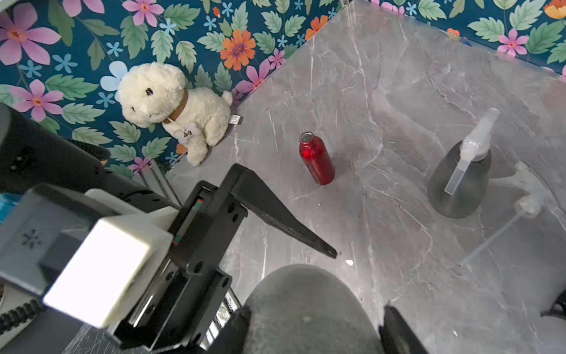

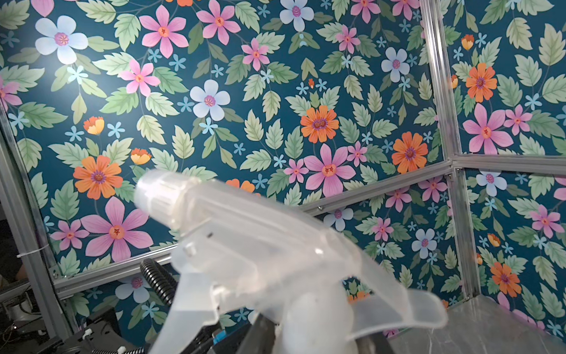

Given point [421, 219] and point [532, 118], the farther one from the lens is point [421, 219].
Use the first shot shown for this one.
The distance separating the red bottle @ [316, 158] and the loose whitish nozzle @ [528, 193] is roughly 34.8 centimetres.
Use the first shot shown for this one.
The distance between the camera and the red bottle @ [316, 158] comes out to 45.9 centimetres.
